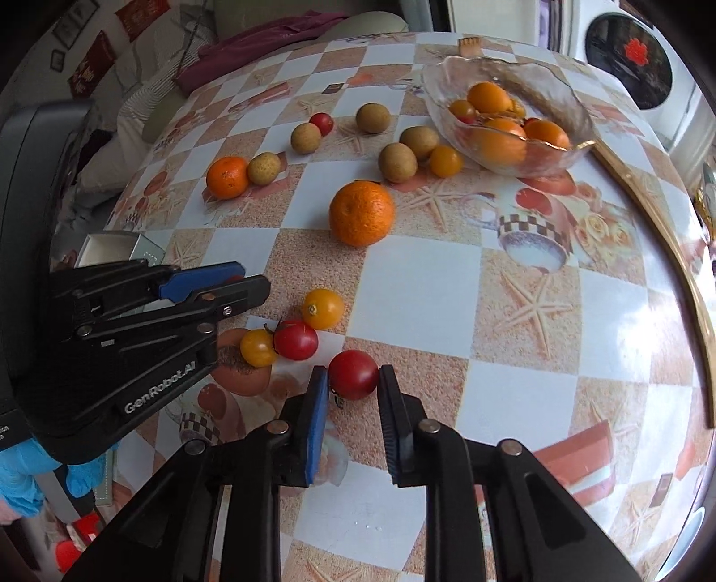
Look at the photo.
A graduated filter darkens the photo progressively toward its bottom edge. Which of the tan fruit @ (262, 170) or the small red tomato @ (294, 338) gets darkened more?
The small red tomato
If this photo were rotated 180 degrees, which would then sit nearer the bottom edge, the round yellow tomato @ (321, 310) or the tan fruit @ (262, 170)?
The tan fruit
